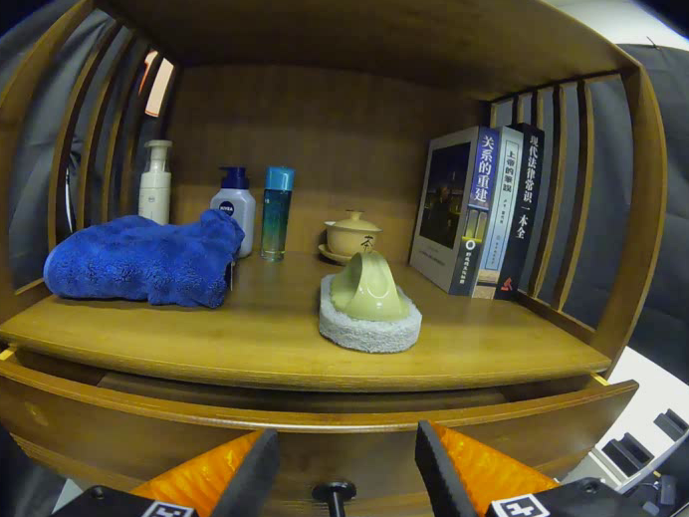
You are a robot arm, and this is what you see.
point [322, 177] range from camera (centimetres):
49.9
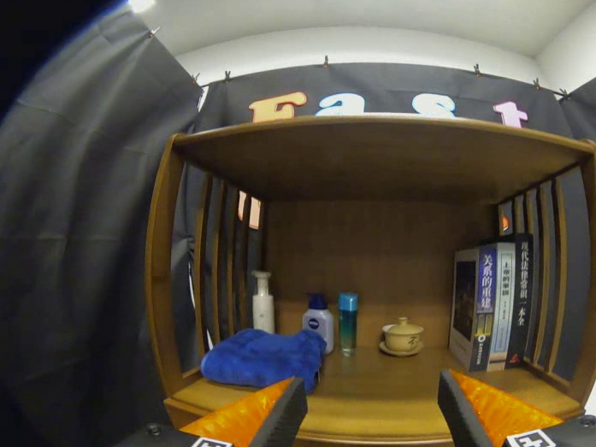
the wooden countertop near [372, 401] range from camera (centimetres):
28.8
